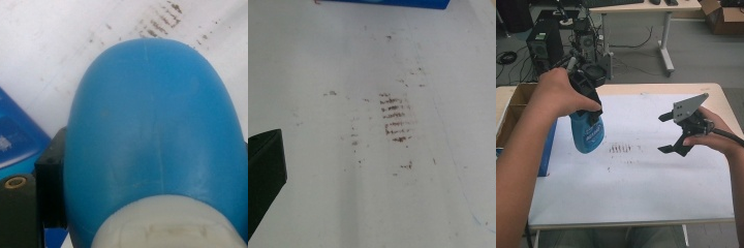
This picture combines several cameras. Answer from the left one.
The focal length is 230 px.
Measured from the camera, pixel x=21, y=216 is 0.056 metres away.
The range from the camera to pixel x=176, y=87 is 0.071 metres.
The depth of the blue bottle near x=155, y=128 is 0.067 metres.
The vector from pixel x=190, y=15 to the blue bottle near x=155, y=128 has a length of 0.288 metres.
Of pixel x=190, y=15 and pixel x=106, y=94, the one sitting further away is pixel x=190, y=15.
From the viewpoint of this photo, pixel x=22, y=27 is 0.325 metres away.
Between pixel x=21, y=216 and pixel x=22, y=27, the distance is 0.338 metres.
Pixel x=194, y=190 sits 0.061 metres from the camera.
